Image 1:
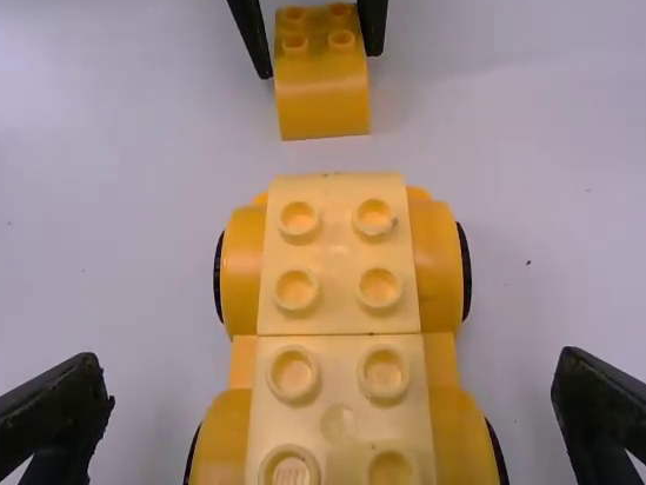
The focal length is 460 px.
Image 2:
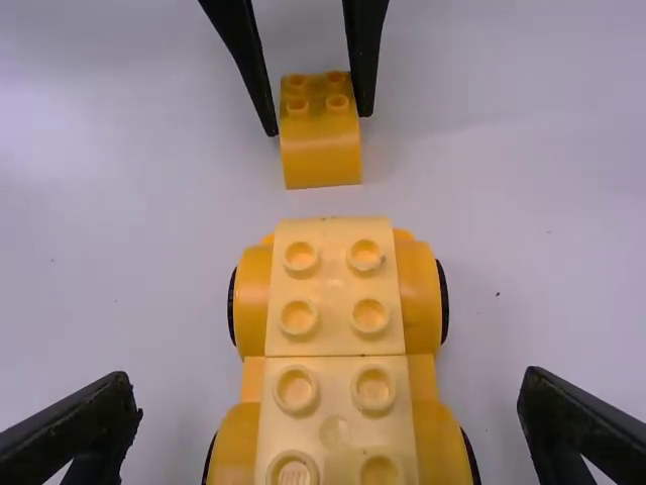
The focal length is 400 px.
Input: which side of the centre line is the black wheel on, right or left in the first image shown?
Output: right
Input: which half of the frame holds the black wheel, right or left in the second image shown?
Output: right
